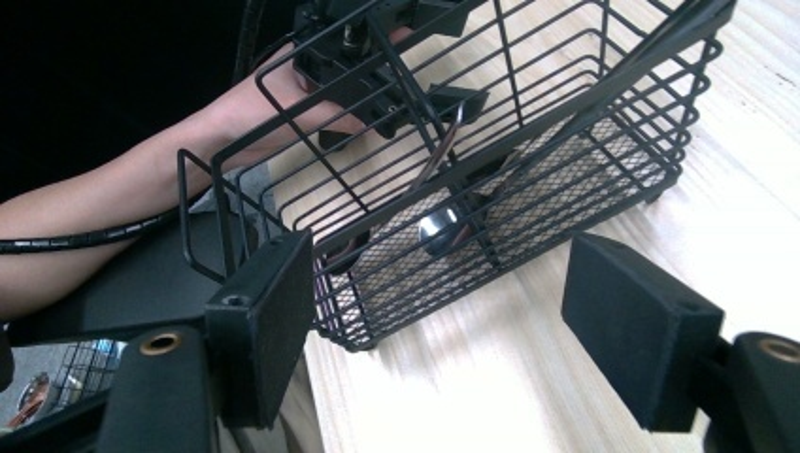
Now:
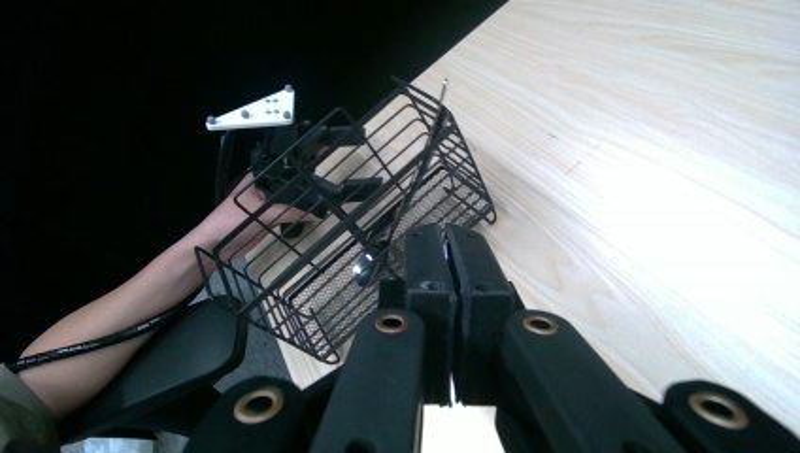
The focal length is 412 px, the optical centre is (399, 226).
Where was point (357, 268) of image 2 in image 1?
[431, 228]
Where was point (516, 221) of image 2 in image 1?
[690, 205]
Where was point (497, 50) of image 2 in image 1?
out of view
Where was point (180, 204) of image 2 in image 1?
[204, 73]
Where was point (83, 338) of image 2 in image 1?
[34, 233]
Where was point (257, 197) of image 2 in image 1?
[294, 84]
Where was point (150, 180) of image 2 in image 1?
[172, 37]
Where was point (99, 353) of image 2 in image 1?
[54, 256]
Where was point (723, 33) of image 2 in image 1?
out of view
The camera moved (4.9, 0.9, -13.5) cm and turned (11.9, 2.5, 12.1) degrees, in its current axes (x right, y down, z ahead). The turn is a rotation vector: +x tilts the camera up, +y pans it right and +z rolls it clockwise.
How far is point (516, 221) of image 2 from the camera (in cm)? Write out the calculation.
Match in image 1: (690, 205)
Lens distortion: small
Without the rotation = (690, 205) rotated by (-11.9, -2.5, -12.1) degrees = (661, 233)
Shift in x = 661 - 516 = 145 px
Pixels from centre = 661 - 399 = 262 px
Depth = (focal length × move right - pixels from centre × move ahead) / shift = (412 × 4.9 - 262 × (-13.5)) / 145 = (2018.8 - (-3537)) / 145 = 5555.8 / 145 = 38.3 cm
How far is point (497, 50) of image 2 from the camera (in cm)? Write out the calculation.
Match in image 1: out of view, so can't triangulate
Depth ≈ 51.8 cm
